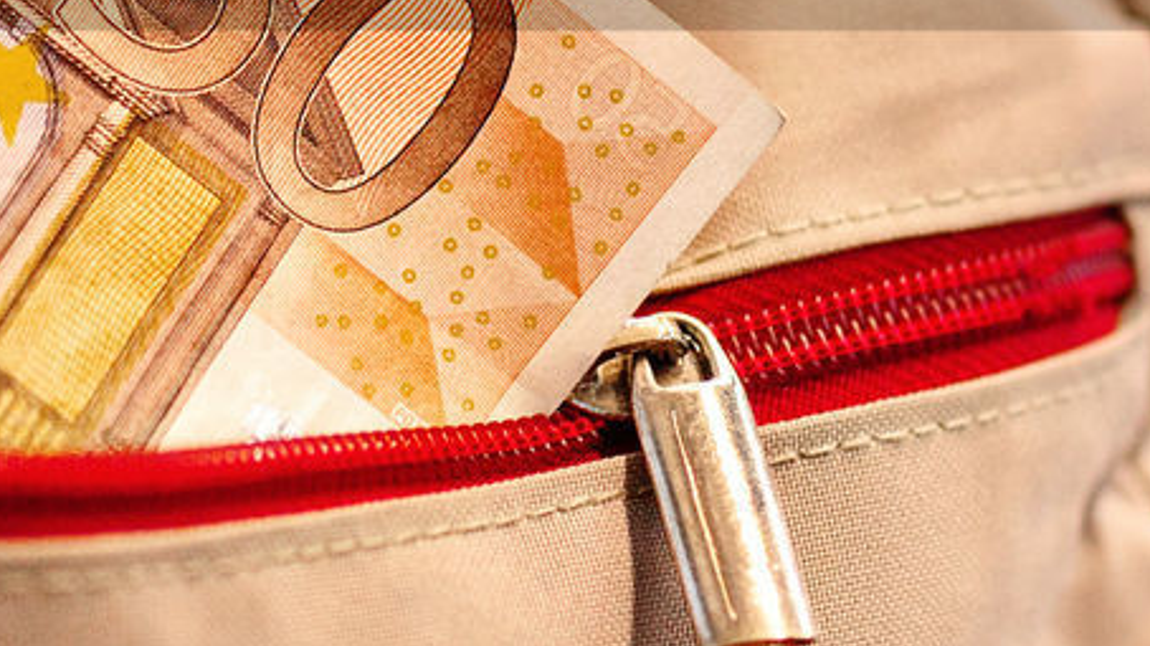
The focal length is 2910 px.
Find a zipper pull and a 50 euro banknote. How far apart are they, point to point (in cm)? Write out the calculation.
Zipper pull: at (705, 480), depth ≈ 22.6 cm
50 euro banknote: at (127, 100), depth ≈ 22.6 cm
Difference in the image plane ≈ 5.4 cm
Depth difference = 22.6 − 22.6 = 0.0 cm
Total distance = √(difference in the image plane² + depth difference²) = √(5.4² + 0.0²) = 5.4 cm
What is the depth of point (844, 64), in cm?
25.3
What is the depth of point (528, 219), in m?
0.23
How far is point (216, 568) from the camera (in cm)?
21.7
